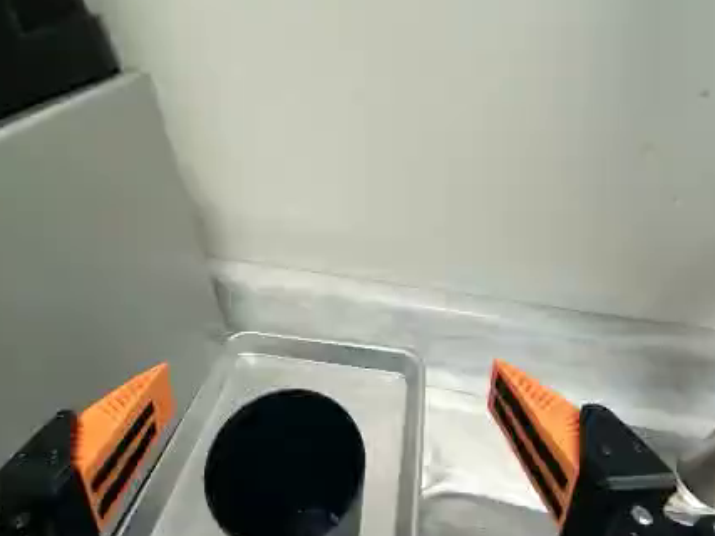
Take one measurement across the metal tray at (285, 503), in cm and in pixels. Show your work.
Real size ≈ 23.6 cm
Endpoints: (141, 496), (415, 510)
Size in pixels = sqrt((415 - 141)^2 + (510 - 496)^2) = 274 px
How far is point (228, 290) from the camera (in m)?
0.47
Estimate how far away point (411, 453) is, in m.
0.37
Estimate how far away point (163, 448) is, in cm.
37.1
